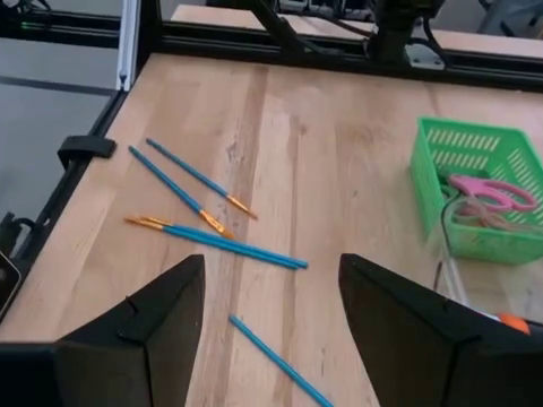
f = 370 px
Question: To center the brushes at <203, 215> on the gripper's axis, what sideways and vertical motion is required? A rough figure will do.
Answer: Left by 4 cm and down by 8 cm

